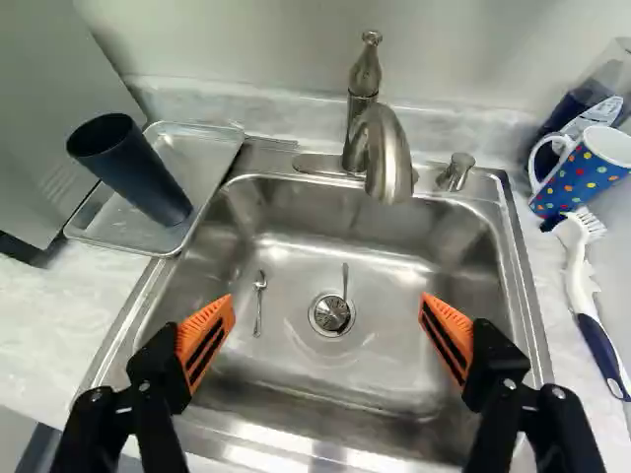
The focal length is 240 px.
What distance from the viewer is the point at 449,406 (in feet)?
1.398

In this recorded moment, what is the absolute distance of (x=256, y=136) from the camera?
0.549 meters

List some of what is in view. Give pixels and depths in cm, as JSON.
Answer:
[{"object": "dark cup", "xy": [133, 168], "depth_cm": 31.7}, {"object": "metal tray", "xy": [212, 155], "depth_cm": 52.2}, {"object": "small spoon", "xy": [260, 301], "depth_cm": 58.0}, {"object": "bench", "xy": [536, 286], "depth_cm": 36.9}, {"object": "sink", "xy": [395, 371], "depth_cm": 50.5}, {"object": "dotted mug", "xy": [581, 178], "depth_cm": 34.1}]

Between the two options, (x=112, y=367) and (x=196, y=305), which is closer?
(x=112, y=367)

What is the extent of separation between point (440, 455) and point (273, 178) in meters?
0.531

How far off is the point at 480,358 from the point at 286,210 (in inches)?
19.81

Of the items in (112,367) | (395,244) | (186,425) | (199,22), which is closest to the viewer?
(186,425)

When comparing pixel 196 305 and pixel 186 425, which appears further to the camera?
pixel 196 305

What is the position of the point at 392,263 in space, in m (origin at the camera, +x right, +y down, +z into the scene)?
(0.179, 0.045, 0.611)

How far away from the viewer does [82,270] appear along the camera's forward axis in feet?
1.299

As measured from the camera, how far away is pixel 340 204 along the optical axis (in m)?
0.518

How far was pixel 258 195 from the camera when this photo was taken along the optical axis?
53.5 centimetres

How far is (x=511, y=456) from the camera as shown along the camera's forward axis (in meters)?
0.078

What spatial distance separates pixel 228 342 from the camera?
0.533 meters

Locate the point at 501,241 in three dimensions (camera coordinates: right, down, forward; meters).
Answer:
(0.311, -0.008, 0.410)

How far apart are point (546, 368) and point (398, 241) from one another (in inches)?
13.38

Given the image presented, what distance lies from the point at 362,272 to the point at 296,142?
35.5 cm

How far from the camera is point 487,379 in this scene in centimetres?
10.9
